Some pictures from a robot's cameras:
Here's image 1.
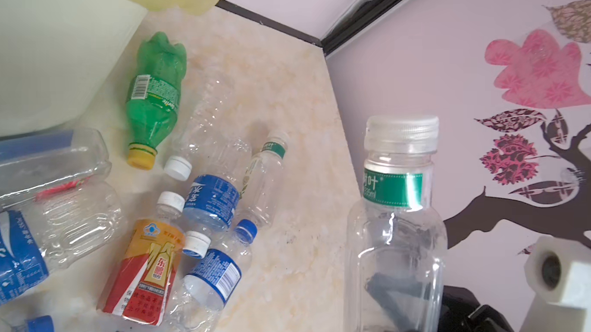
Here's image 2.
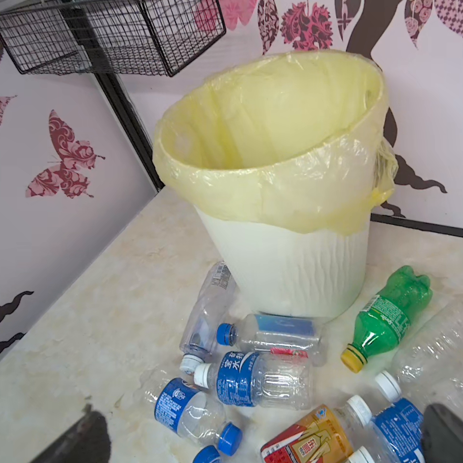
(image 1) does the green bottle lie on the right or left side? Left
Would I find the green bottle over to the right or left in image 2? Right
